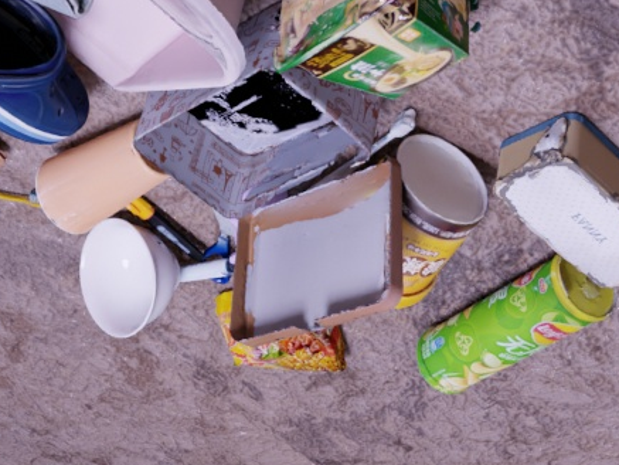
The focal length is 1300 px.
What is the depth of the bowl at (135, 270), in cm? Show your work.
Edges: (123, 218), (123, 338)
Real size ~ 12.0 cm
Size in pixels = 338 - 218 = 120 px
Depth = focal length * real size / size in pixels = 1300 * 12.0 / 120 = 130.0 cm
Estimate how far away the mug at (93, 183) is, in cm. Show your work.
Edges: (41, 209), (141, 156)
Real size ~ 10.3 cm
Size in pixels = sqrt((141 - 41)**2 + (209 - 156)**2) = 113 px
Depth = focal length * real size / size in pixels = 1300 * 10.3 / 113 = 118.5 cm
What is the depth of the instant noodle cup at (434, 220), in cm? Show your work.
Edges: (415, 132), (420, 300)
Real size ~ 14.3 cm
Size in pixels = sqrt((420 - 415)**2 + (300 - 132)**2) = 168 px
Depth = focal length * real size / size in pixels = 1300 * 14.3 / 168 = 110.7 cm
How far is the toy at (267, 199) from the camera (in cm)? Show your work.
Edges: (304, 180), (230, 260)
Real size ~ 10.2 cm
Size in pixels = sqrt((304 - 230)**2 + (260 - 180)**2) = 109 px
Depth = focal length * real size / size in pixels = 1300 * 10.2 / 109 = 121.7 cm
